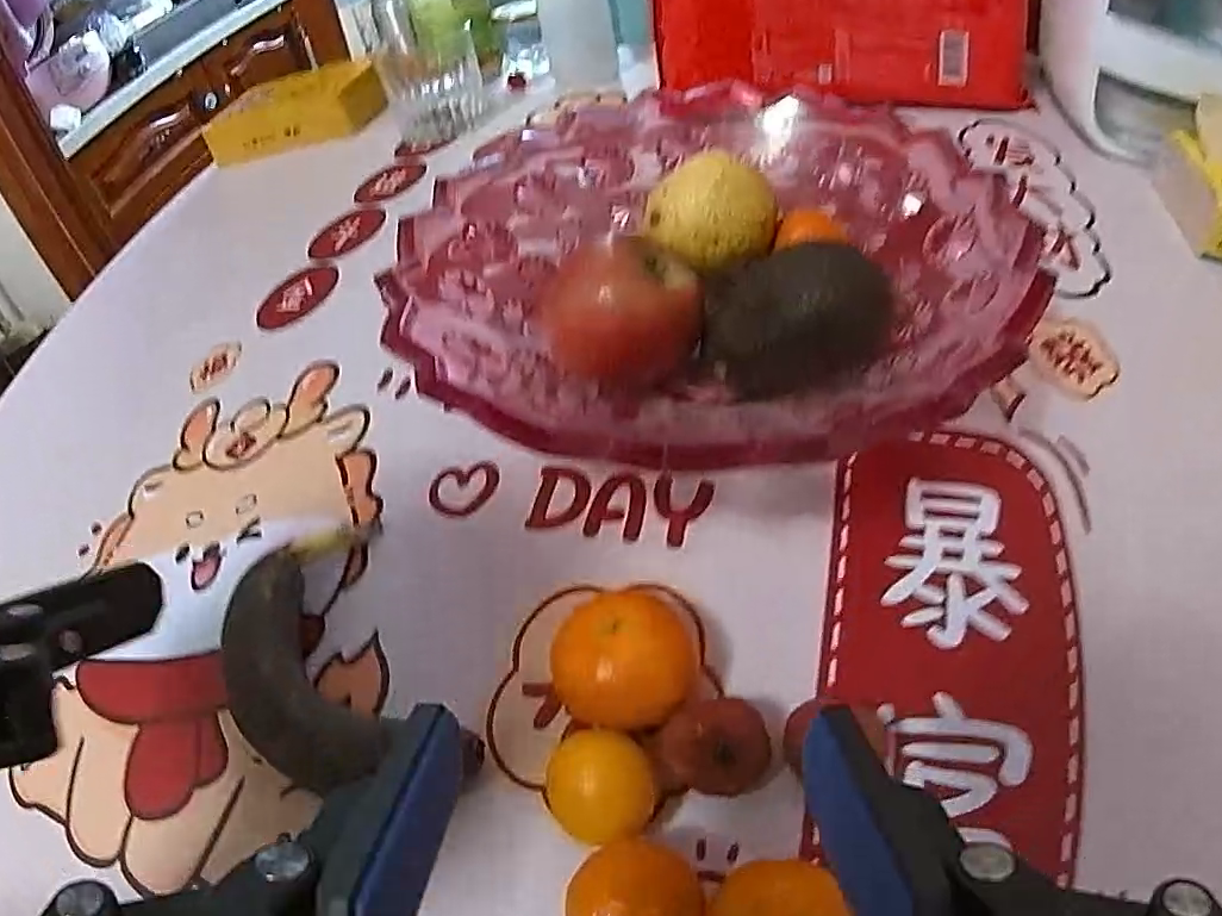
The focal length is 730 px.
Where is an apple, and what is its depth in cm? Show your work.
Location: (618, 312)
Endpoints: (557, 274), (688, 358)
Apparent size = √((688 - 557)² + (358 - 274)²) = 156 px
Physical size ≈ 6.2 cm
Depth = focal length · physical size / apparent size = 730 · 6.2 / 156 = 29.0 cm
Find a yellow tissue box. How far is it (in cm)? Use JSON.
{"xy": [320, 103], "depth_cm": 52.6}
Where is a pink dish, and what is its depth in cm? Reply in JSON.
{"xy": [942, 226], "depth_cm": 29.4}
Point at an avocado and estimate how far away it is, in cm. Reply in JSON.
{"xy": [797, 318], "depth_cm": 26.0}
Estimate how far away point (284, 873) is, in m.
0.073
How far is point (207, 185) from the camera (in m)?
0.566
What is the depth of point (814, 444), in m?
0.197
